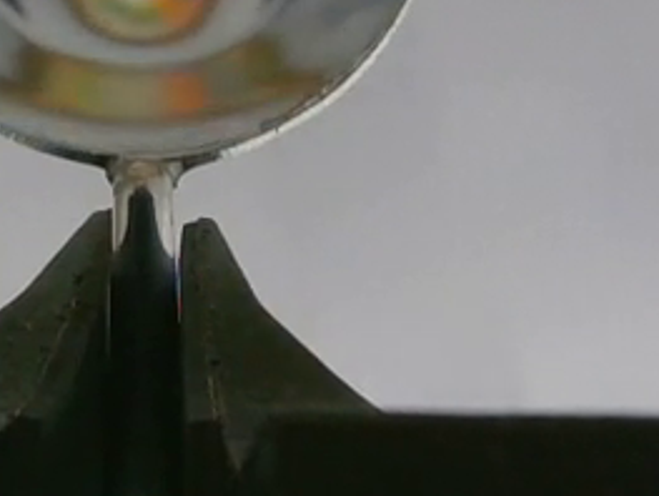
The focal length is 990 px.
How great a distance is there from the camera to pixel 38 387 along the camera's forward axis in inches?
3.18

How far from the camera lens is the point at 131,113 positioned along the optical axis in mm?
114

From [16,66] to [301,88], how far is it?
0.035m

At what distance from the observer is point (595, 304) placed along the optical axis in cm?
28.5

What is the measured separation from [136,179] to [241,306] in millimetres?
25

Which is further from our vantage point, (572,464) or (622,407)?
(622,407)

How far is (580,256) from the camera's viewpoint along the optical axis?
286mm

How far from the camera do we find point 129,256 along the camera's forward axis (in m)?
0.118

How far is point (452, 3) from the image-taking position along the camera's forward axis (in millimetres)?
299

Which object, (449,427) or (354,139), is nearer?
(449,427)

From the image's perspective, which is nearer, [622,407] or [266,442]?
[266,442]

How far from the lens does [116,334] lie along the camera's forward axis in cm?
10.5

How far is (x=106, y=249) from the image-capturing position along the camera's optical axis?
120mm

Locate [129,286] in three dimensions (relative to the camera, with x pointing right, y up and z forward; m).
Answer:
(-0.023, -0.004, 0.111)

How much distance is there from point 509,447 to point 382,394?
26.5 cm

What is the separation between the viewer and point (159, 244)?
0.120m

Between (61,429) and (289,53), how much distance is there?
6.1 centimetres

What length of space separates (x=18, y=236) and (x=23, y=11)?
240 millimetres

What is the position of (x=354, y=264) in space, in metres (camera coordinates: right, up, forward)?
(0.007, -0.004, 0.303)

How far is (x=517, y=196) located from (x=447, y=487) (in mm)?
262

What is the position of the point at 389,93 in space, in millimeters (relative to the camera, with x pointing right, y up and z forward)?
(18, 47, 303)
